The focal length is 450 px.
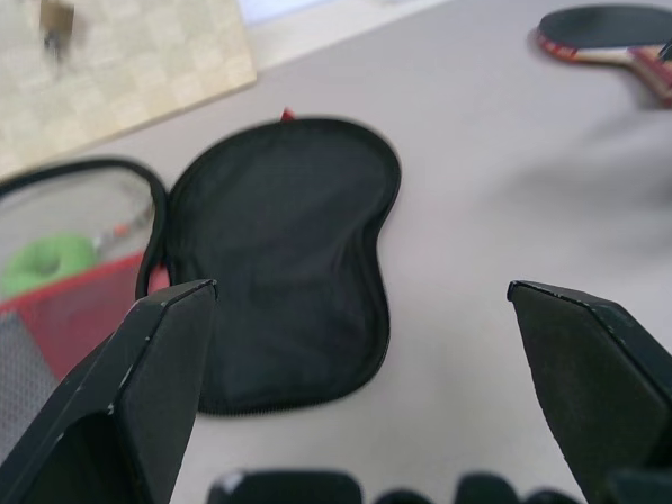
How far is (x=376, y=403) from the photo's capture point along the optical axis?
0.662 feet

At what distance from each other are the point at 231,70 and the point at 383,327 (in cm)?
36.9

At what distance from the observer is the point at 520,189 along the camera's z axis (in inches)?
11.37

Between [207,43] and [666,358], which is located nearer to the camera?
[666,358]

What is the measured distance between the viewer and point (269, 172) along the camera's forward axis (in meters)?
0.340

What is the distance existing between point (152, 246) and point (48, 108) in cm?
22.3

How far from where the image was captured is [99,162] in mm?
380

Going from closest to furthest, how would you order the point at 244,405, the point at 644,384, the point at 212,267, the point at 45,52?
the point at 644,384
the point at 244,405
the point at 212,267
the point at 45,52

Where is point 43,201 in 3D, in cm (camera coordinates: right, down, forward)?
(-24.7, -4.2, 36.5)

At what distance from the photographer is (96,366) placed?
2.47 inches

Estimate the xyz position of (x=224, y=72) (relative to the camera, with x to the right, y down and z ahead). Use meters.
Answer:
(-0.119, -0.192, 0.471)

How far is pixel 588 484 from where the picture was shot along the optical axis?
73 millimetres

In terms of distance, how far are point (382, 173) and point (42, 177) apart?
0.979 feet

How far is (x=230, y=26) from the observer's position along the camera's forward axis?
0.455 metres

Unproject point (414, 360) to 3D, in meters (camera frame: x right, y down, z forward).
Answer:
(0.038, 0.053, 0.215)

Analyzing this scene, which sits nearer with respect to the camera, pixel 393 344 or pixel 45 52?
pixel 393 344

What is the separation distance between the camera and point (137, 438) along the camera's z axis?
61 mm

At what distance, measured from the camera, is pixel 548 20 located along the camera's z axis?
49.3 cm

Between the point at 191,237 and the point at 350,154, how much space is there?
0.441 ft

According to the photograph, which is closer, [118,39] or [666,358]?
[666,358]

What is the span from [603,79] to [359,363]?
35.3cm

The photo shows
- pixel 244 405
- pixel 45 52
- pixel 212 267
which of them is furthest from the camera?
pixel 45 52
